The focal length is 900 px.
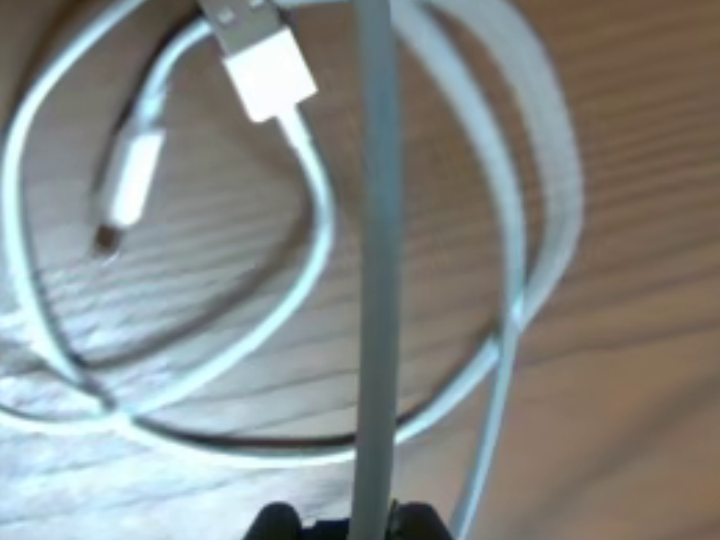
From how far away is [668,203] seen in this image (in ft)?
0.687

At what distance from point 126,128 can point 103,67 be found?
0.012m

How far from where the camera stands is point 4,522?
0.609 ft

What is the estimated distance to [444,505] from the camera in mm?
221

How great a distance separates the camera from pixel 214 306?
18.3cm

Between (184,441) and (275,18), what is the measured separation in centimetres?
9.0

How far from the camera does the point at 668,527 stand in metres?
0.249

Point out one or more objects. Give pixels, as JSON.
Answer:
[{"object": "white cable", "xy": [372, 236]}]

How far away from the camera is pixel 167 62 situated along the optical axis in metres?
0.160

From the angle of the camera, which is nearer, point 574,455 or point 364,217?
point 364,217

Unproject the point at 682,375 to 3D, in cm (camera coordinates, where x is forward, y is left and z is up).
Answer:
(23.0, -8.2, -2.7)

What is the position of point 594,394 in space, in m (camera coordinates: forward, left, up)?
(0.224, -0.057, -0.031)

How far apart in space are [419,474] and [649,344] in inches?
2.56

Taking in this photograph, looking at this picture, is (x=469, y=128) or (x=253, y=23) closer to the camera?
(x=253, y=23)

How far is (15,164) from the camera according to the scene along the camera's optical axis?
160 mm

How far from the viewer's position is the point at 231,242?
179 millimetres

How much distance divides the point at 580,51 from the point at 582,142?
0.066 ft

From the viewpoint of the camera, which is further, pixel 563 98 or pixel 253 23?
pixel 563 98
